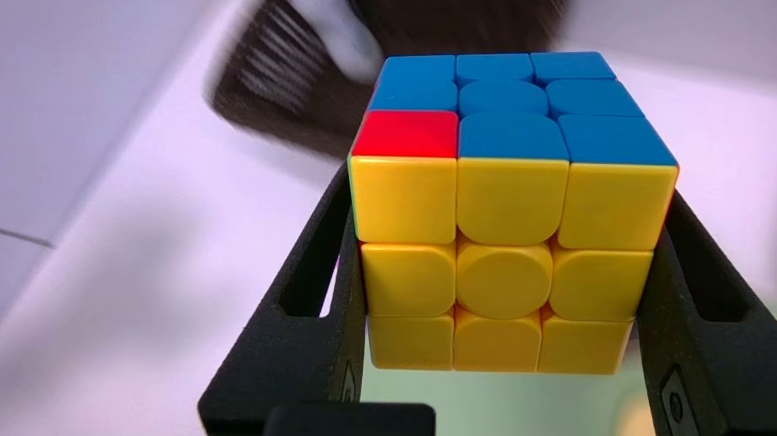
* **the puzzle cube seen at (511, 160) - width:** 6 centimeters
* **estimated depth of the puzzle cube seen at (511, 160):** 9 centimeters
